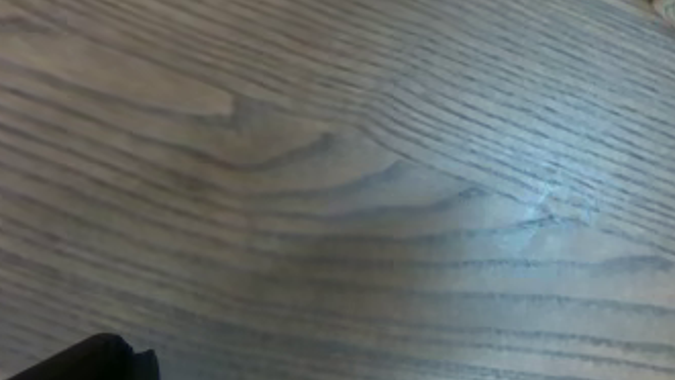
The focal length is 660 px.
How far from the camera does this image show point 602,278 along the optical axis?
0.846 ft

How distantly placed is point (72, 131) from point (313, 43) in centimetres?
9.5

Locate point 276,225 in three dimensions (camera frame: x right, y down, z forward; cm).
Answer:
(-2.2, 1.3, 26.4)

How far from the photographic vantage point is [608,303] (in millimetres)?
258

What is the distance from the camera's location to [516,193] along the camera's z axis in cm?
25.9

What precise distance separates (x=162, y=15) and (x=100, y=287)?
10.4 cm

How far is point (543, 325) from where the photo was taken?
0.852ft

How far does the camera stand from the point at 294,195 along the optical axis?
263mm

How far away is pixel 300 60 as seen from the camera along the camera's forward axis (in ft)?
0.86

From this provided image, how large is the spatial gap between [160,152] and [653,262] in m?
0.20

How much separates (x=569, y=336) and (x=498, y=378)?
33mm

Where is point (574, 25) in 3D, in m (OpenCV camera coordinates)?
(0.096, -0.067, 0.256)

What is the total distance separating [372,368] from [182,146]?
0.11 m

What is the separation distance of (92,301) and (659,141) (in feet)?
0.75

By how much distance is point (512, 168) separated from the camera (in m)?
0.26

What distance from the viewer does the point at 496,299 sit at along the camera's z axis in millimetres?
260

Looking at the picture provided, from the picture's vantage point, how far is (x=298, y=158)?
0.862ft

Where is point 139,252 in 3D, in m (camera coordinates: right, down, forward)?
(-0.072, 0.022, 0.266)
